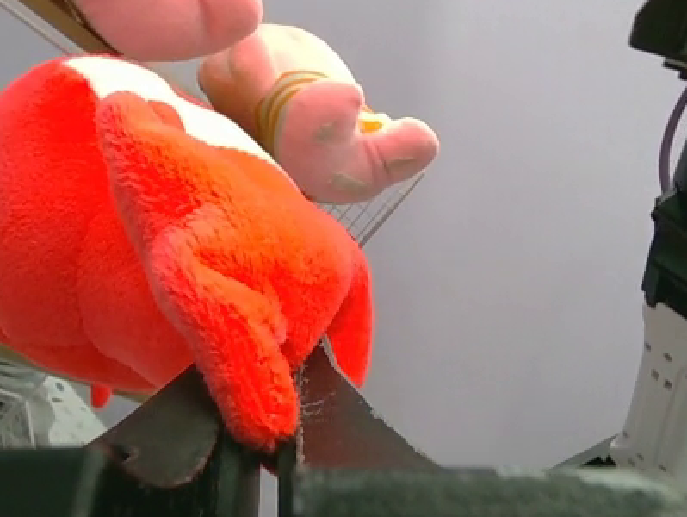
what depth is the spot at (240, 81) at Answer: 0.403 metres
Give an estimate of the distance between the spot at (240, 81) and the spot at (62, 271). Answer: 0.295 metres
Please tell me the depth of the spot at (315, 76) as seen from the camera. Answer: 0.411 metres
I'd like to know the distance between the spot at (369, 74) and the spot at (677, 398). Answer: 0.545 metres
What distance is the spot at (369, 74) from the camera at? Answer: 0.853 metres
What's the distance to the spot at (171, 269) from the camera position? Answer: 0.092 metres
